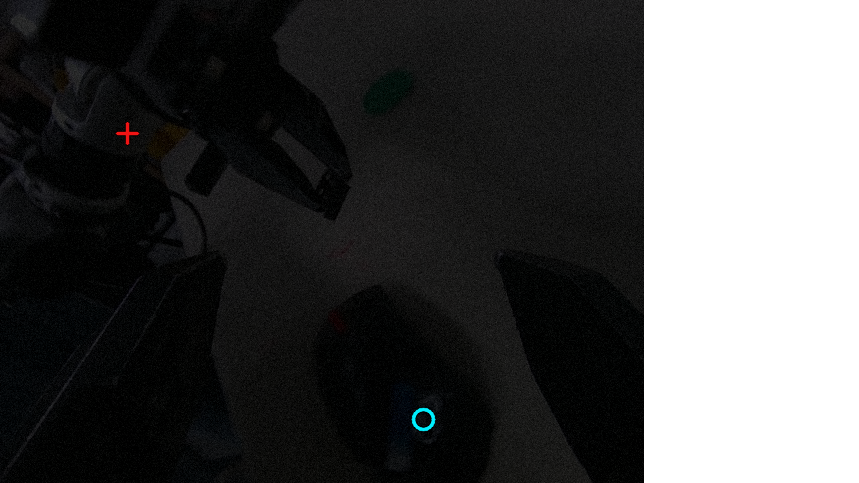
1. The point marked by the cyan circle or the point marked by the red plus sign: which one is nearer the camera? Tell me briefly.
That would be the point marked by the cyan circle.
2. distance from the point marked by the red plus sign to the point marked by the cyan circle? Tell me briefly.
Looks like 224 mm.
